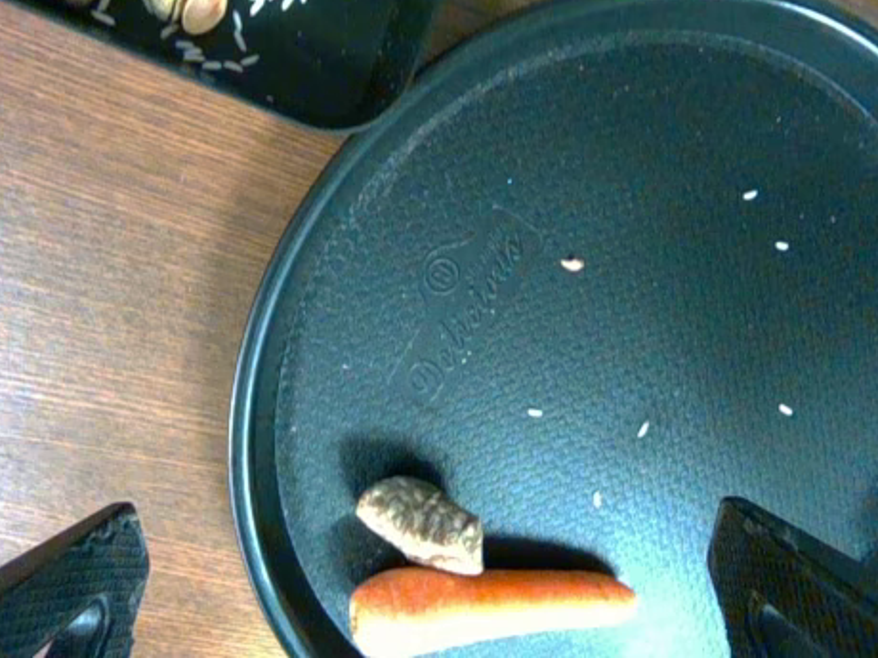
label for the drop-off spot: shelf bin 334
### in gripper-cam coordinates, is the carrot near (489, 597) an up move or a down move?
Down.

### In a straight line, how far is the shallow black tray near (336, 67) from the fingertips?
179 millimetres.

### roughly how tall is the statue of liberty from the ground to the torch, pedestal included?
it's about 93 metres tall, or roughly 305 feet.

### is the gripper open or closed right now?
it's open

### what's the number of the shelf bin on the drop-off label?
the label says shelf bin 334.

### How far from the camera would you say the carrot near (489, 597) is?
260 millimetres.

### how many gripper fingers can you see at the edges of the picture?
there are two gripper fingers in view.

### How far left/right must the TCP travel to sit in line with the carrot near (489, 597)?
24 millimetres right.

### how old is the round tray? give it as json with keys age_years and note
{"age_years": null, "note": "can't tell the tray's age from a photo"}

